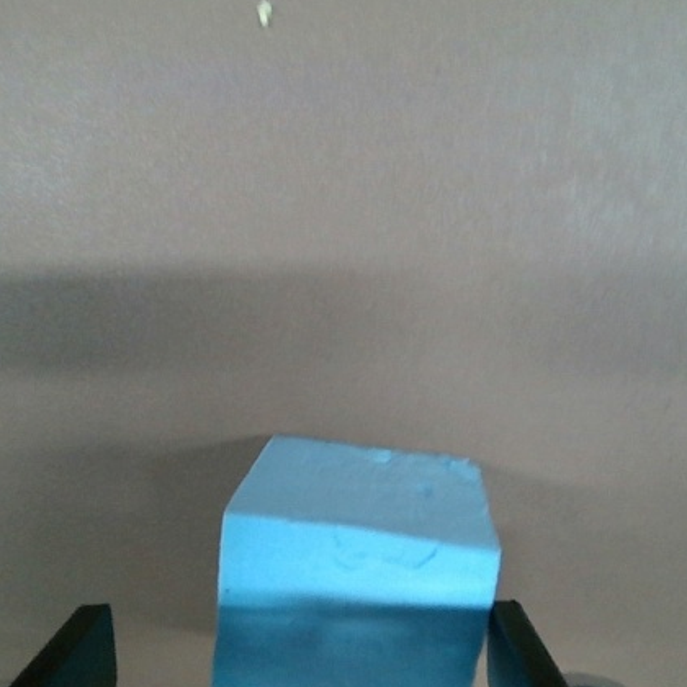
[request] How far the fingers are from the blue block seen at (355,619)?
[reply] 3.4 centimeters
